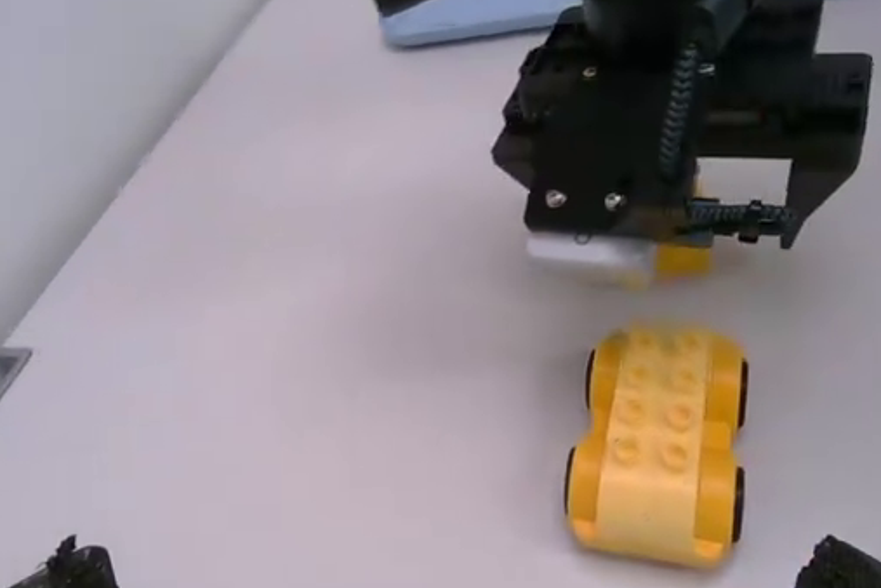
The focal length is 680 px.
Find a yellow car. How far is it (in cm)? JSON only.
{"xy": [654, 475], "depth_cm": 22.5}
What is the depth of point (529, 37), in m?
0.519
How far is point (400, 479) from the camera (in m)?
0.294
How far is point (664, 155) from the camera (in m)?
0.210
